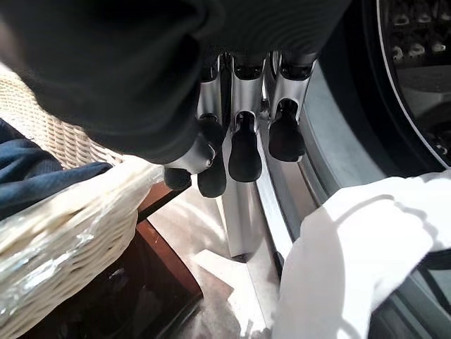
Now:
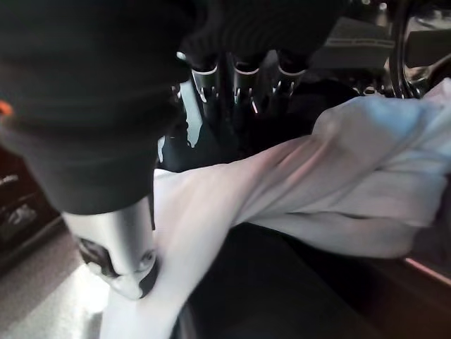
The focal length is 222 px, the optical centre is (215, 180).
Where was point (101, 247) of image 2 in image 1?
moved
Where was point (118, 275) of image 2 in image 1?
moved
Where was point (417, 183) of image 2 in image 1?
out of view
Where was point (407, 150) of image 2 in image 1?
out of view
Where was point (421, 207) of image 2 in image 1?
out of view
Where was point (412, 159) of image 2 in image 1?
out of view
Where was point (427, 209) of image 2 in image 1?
out of view
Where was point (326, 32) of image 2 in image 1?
on the gripper
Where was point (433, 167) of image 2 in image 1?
out of view
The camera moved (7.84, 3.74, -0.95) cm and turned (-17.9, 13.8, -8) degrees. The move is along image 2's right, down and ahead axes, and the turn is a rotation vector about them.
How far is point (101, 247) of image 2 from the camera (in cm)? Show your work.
Match in image 1: it moved, so can't triangulate
Depth ≈ 7.3 cm
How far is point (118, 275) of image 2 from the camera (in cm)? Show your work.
Match in image 1: it moved, so can't triangulate
Depth ≈ 8.0 cm
